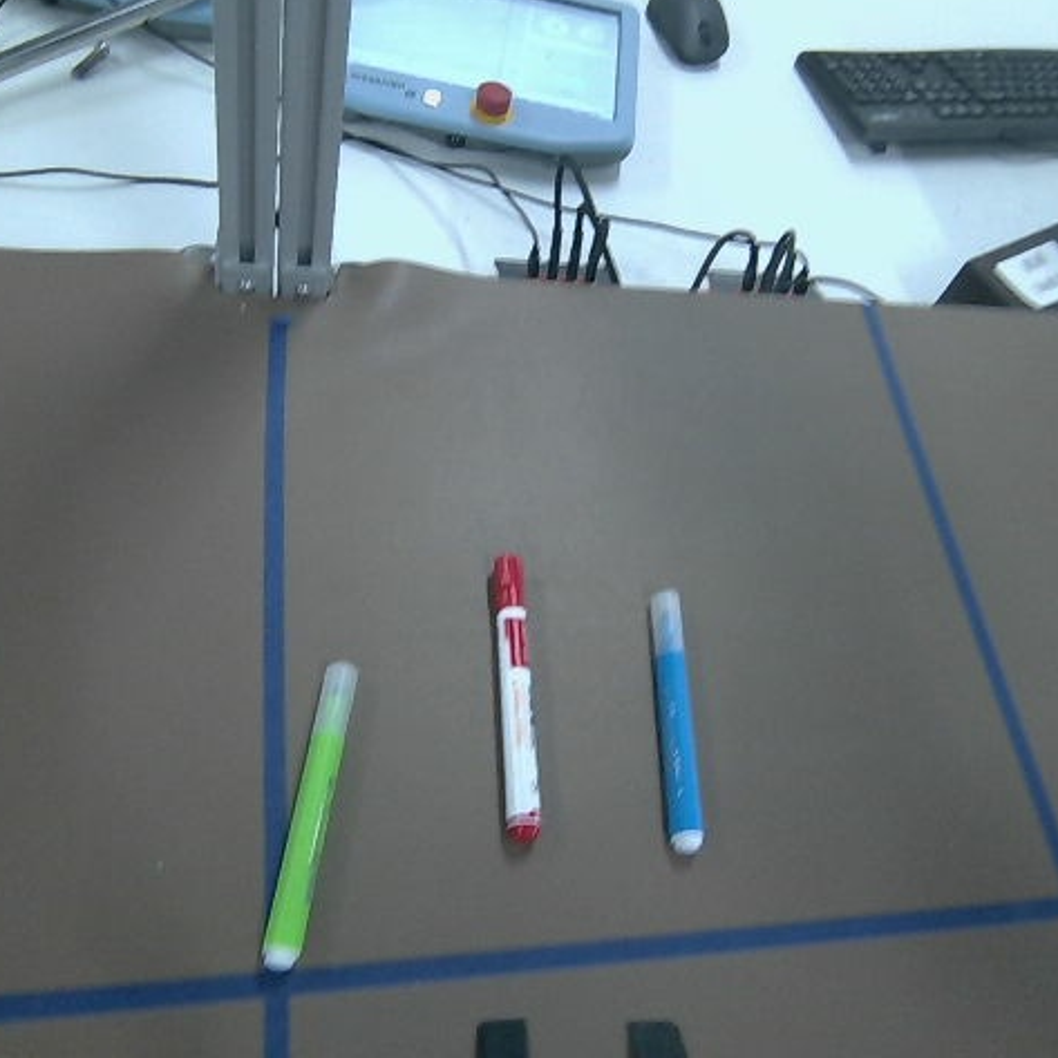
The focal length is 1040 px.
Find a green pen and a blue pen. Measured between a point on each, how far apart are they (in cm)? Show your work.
Green pen: pixel (289, 913), depth: about 44.1 cm
Blue pen: pixel (672, 667), depth: about 55.0 cm
Gap in the image plane: about 20.1 cm
Depth gap = 55.0 - 44.1 = 10.9 cm
Straight-line distance = sqrt(gap in the image plane^2 + depth gap^2) = sqrt(20.1^2 + 10.9^2) = 22.9 cm
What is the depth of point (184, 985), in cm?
42.9
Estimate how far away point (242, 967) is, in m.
0.437
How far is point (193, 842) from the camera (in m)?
0.461
